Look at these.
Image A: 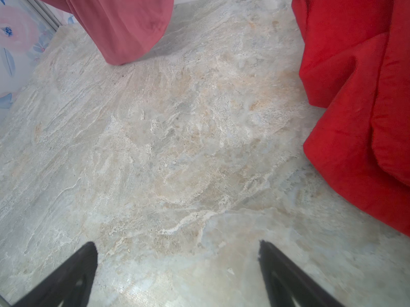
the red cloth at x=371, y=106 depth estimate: 8.7 inches.
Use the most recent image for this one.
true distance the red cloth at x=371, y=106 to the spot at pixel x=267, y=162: 4.8 inches.
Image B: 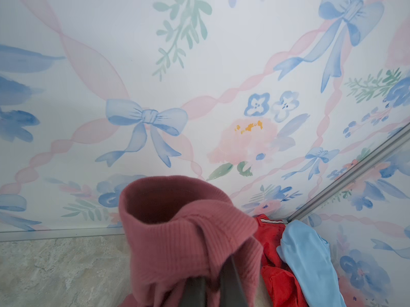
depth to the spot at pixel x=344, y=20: 11.8 inches.
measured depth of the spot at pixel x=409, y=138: 22.1 inches.
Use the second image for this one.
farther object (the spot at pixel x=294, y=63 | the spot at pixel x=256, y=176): The spot at pixel x=256, y=176.
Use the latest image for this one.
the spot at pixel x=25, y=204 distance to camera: 15.5 inches.
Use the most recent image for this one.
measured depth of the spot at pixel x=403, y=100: 18.7 inches.
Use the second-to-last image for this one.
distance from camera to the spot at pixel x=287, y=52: 12.9 inches.
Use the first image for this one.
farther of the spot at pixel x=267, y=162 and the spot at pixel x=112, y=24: The spot at pixel x=112, y=24.
